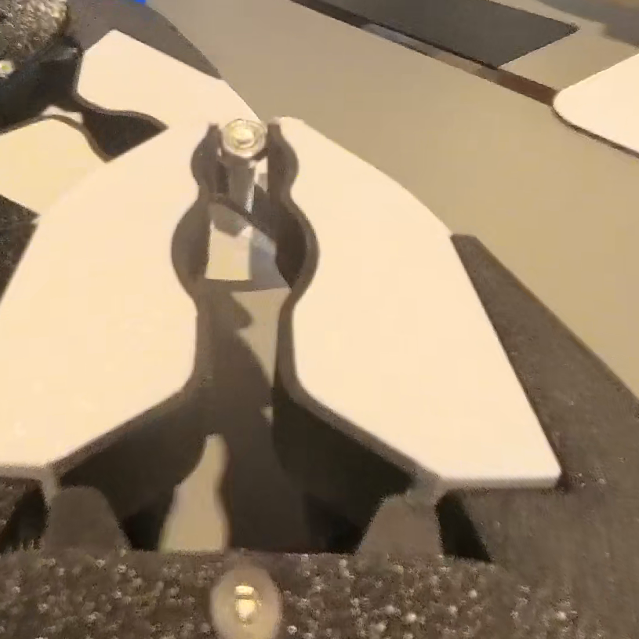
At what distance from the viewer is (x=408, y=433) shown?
0.07 metres

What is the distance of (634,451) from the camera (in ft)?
0.24

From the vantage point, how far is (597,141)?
0.34m

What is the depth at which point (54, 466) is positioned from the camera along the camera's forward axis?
0.07 metres

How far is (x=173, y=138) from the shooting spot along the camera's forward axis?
10.6cm

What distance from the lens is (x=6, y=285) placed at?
0.258 ft

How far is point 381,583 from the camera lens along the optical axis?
5.8cm

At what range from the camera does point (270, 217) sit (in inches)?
5.94

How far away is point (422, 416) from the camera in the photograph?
0.241ft
